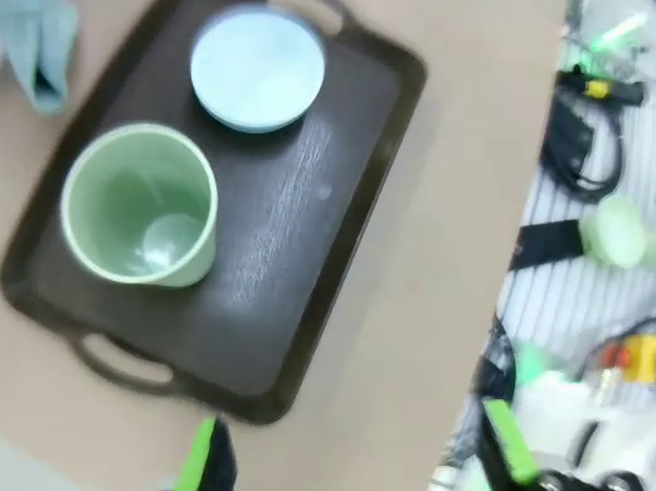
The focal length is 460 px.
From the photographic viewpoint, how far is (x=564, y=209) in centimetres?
64.8

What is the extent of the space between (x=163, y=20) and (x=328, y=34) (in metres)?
0.175

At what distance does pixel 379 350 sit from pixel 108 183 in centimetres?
27.1

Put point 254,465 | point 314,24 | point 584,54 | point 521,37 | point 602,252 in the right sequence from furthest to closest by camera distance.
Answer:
point 584,54, point 602,252, point 521,37, point 314,24, point 254,465

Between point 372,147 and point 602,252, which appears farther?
point 602,252

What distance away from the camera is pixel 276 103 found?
369mm

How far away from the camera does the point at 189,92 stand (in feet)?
1.352

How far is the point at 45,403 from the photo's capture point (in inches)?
13.41

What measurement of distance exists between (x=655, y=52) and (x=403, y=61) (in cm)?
65.5

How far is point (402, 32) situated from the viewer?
18.70 inches

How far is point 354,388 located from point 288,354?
0.224ft

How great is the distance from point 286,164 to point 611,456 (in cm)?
42.1

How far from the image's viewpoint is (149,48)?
412 millimetres

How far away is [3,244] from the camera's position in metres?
0.357

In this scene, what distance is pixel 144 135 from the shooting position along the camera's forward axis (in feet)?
0.790

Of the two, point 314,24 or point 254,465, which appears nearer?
point 254,465

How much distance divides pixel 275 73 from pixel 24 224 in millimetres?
258

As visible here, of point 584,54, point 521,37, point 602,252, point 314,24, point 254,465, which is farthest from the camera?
point 584,54

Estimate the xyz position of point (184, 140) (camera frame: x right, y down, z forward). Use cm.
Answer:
(-7.8, -5.8, 23.9)

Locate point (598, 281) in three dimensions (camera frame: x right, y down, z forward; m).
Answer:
(0.428, 0.052, 0.636)

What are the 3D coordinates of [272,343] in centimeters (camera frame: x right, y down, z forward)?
(-4.8, 8.4, 38.6)

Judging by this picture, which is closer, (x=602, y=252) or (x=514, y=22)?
(x=514, y=22)

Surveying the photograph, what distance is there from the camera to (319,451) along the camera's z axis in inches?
15.01
